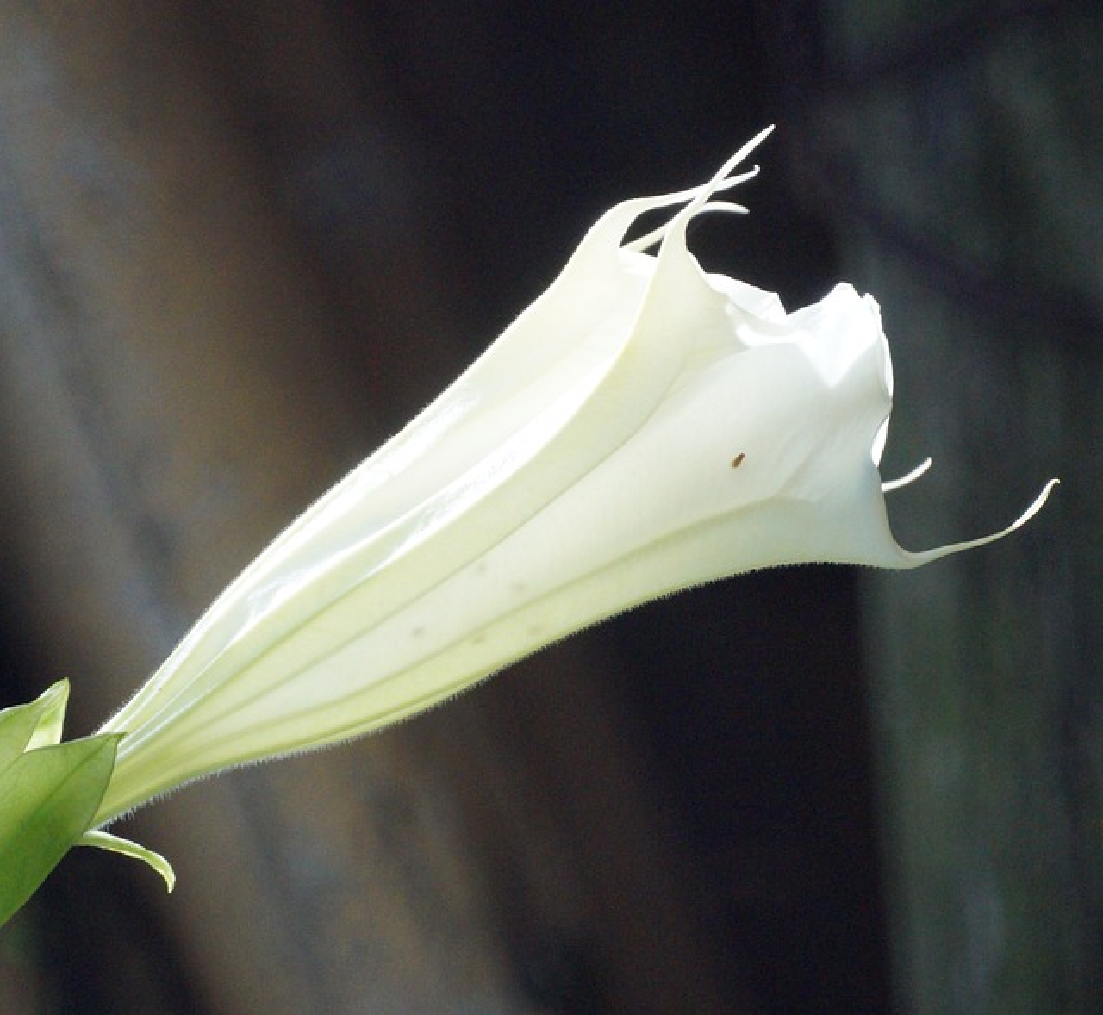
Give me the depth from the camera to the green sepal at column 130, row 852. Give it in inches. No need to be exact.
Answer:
12 in
